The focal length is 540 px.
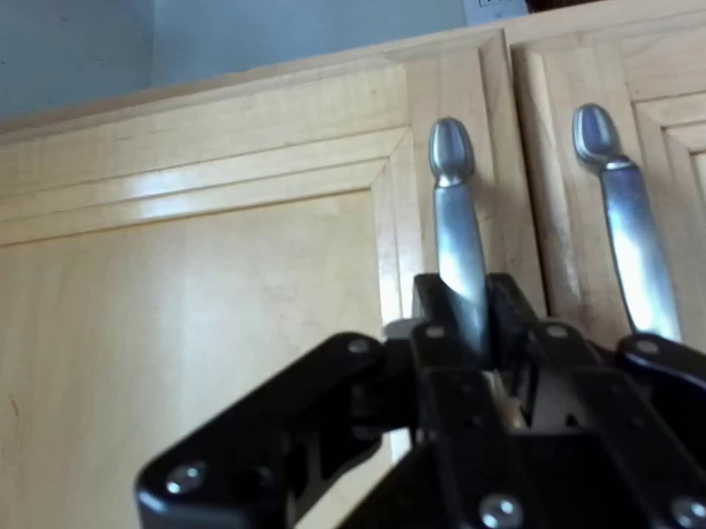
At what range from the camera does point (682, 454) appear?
78 mm

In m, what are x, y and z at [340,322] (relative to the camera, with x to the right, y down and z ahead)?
(-0.005, 0.023, 0.210)

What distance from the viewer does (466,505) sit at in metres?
0.07

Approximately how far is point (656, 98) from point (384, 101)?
3.95 inches

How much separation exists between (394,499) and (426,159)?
14.5 cm

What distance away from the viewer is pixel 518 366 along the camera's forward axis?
13.8 cm

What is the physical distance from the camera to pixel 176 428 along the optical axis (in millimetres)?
220

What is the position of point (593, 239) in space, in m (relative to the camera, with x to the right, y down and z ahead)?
(0.080, -0.009, 0.178)

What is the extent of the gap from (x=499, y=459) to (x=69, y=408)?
219mm

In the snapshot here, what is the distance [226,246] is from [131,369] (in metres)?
0.07

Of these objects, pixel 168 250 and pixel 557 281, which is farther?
pixel 168 250

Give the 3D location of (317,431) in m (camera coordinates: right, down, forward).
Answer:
(-0.007, 0.032, 0.104)

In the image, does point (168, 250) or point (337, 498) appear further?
point (168, 250)

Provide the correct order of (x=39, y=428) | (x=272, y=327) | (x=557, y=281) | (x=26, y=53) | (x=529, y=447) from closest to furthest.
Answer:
(x=529, y=447), (x=557, y=281), (x=272, y=327), (x=39, y=428), (x=26, y=53)

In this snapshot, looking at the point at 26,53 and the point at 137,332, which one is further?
the point at 26,53

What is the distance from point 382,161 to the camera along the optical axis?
0.707ft

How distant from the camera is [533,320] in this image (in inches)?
5.34

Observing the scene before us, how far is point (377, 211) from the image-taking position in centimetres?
21.2

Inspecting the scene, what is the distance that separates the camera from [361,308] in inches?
8.23

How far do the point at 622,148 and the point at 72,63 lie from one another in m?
0.53

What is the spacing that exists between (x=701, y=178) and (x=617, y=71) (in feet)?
0.16

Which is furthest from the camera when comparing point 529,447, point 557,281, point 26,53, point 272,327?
point 26,53

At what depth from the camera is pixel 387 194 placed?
21.1 cm
